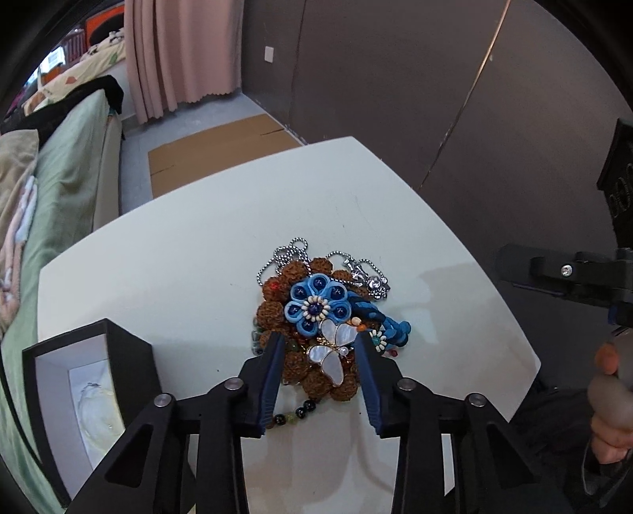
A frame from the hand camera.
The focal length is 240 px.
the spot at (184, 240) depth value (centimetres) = 18.7
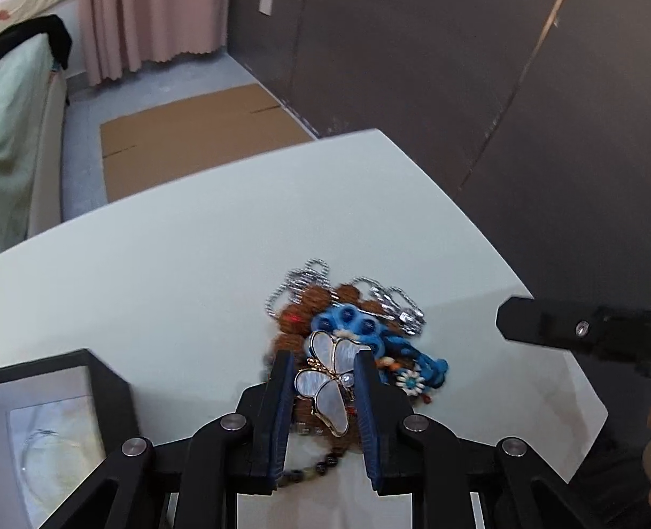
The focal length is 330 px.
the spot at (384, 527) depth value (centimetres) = 13.4
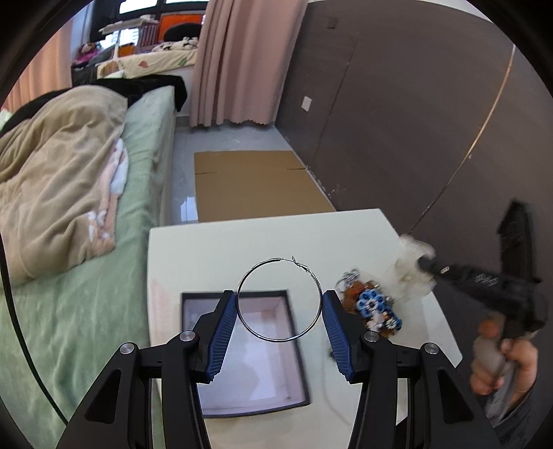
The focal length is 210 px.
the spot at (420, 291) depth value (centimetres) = 22.9
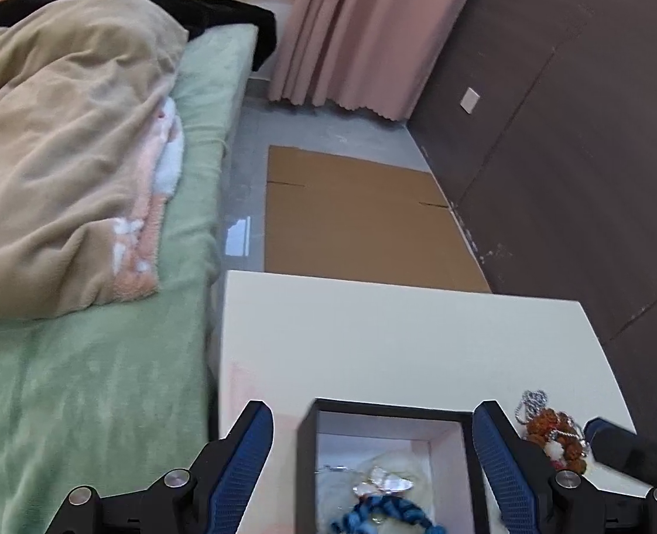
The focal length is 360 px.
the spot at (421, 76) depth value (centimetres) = 146.1
